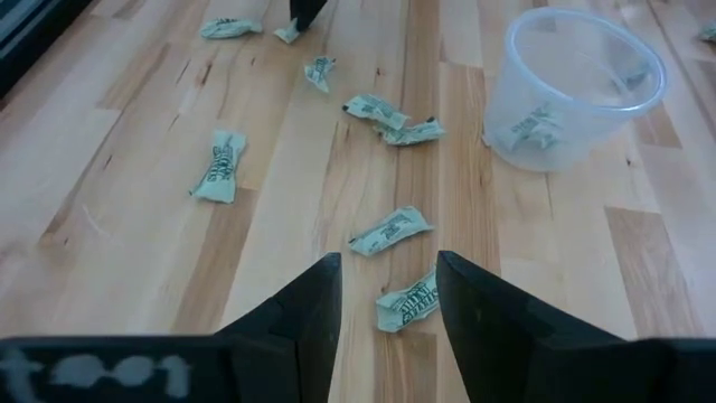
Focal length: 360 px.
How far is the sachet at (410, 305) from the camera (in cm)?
21.2
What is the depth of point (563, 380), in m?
0.05
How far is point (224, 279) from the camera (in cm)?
23.0
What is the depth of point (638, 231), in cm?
27.2
